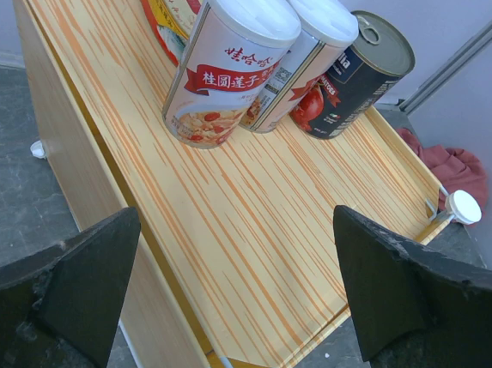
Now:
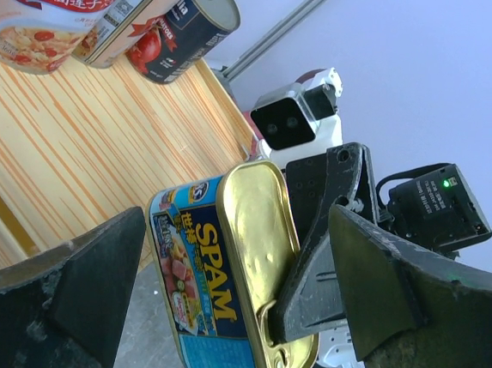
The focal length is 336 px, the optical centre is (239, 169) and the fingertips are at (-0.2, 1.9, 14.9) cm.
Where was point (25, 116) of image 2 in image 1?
[197, 190]
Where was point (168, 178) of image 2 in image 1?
[332, 244]
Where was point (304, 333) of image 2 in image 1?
out of view
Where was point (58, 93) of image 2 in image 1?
[226, 163]
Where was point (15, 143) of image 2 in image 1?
[187, 217]
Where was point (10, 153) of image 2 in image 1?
[182, 227]
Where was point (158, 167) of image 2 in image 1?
[322, 233]
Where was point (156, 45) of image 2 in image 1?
[319, 102]
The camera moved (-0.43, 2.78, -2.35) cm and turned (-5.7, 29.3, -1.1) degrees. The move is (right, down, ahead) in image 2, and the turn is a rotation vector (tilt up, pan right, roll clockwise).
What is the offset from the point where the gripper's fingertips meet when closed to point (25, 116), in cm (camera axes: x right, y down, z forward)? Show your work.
Same point in image 1: (197, 190)
Lens distortion: small
Without the rotation = (197, 190) rotated by (5.7, -29.3, 1.1) degrees = (-9, 154)
Disparity in y = 154 - 116 = 38 px
Pixels from centre = 154 - 169 = -15 px
Depth = (focal length × move down - pixels from centre × move ahead) / disparity = (336 × 2.78 - (-15) × (-2.35)) / 38 = (934.08 - 35.25) / 38 = 898.83 / 38 = 23.7 cm
Right of the camera ≈ -15.3 cm
Down from the camera ≈ -3.8 cm
Offset = (right, down, depth) - fingertips = (-15.3, -3.8, 23.7) - (-0.2, 1.9, 14.9) = (-15.1, -5.7, 8.8) cm
Between the fingers? no
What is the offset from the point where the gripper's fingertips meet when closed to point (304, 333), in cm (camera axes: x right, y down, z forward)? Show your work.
Same point in image 1: out of view, so can't triangulate
Estimated depth ≈ 14.4 cm
Right of the camera = (x - centre x) × depth / focal length = (304 - 239) × 14.4 / 336 = 2.8 cm
Down from the camera = (y - centre y) × depth / focal length = (333 - 169) × 14.4 / 336 = 7.0 cm
Offset = (right, down, depth) - fingertips = (2.8, 7.0, 14.4) - (-0.2, 1.9, 14.9) = (3.0, 5.1, -0.5) cm
Between the fingers? no
